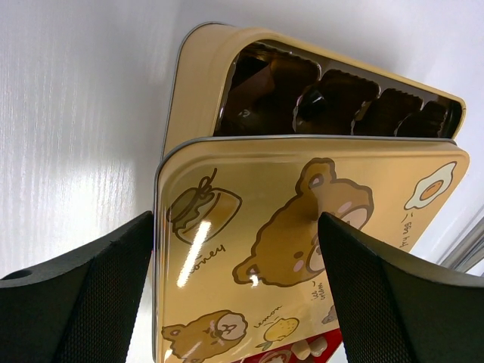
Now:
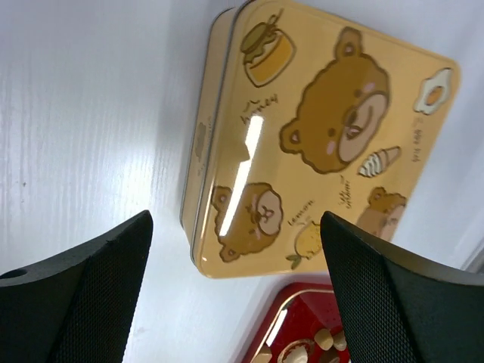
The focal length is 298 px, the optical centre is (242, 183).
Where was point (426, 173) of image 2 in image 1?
hidden
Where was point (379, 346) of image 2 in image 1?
on the gripper
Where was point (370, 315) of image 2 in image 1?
on the gripper
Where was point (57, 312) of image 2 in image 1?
on the gripper
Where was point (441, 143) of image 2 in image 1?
hidden
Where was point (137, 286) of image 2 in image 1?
on the gripper
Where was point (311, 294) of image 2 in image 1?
hidden
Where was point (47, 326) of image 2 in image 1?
on the gripper
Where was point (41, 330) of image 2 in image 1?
on the gripper
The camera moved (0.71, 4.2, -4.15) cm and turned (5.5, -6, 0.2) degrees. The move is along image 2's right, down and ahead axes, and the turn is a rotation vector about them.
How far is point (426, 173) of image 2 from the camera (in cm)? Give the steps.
Same point in image 1: hidden, so can't triangulate
Depth by eye ≈ 33.7 cm
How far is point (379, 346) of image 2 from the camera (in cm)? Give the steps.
Same point in image 1: it moves with the camera, so can't triangulate
Depth by eye ≈ 8.8 cm
